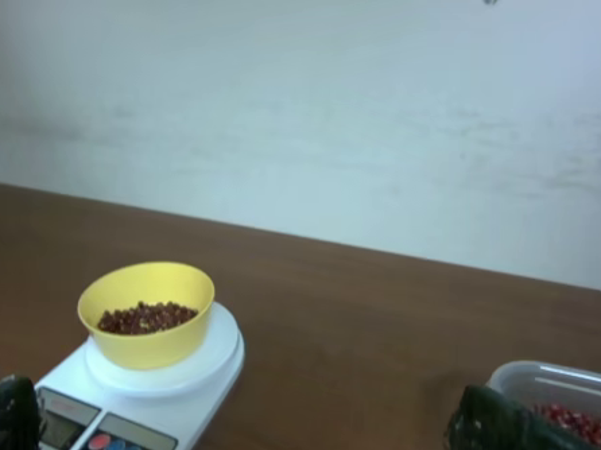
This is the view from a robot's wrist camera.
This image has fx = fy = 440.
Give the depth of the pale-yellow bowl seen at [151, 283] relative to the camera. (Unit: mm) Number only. 446
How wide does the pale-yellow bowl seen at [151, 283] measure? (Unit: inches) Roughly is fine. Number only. 4
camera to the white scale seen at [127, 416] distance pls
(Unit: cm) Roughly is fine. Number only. 35
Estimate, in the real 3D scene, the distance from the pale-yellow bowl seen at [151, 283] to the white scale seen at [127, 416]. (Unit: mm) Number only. 138
